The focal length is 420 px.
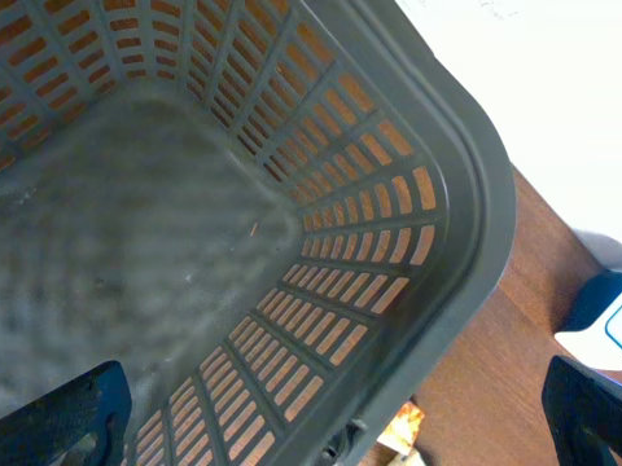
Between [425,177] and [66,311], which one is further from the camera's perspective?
[66,311]

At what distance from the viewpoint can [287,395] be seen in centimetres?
24.0

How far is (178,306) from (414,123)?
0.952ft

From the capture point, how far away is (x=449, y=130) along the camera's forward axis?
0.208 m

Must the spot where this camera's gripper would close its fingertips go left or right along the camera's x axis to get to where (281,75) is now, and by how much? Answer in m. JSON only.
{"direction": "left", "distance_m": 0.025}

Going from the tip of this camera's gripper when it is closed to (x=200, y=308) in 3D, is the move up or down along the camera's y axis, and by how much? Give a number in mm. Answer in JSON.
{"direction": "down", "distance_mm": 39}

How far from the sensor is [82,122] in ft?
1.283

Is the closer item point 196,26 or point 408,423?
point 196,26

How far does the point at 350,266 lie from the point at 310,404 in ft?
0.414

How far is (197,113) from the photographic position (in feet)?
1.372

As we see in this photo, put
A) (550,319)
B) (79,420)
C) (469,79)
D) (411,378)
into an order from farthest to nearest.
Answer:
1. (550,319)
2. (469,79)
3. (411,378)
4. (79,420)

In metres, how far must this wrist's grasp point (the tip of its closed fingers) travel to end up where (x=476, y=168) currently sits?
0.154

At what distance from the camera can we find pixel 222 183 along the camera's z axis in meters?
0.426

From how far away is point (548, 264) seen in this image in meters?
0.568

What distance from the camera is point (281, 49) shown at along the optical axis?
0.261 metres

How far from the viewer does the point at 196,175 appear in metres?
0.420

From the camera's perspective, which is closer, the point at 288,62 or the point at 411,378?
the point at 411,378

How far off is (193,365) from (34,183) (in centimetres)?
21.5

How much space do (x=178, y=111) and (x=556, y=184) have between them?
0.481m

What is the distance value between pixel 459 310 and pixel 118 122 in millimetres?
351

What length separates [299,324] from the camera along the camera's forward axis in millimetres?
306

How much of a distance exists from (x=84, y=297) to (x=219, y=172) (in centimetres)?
16.6

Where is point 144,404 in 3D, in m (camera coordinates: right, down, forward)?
(-0.150, 0.155, 0.389)

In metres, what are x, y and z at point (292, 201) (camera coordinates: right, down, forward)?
(-0.018, -0.032, 0.431)

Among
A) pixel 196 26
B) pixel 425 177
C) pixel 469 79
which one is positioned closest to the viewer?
pixel 425 177

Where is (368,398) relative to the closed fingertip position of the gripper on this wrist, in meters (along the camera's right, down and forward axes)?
(0.020, 0.040, 0.091)

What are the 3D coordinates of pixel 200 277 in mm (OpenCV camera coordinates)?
(-106, 43, 415)
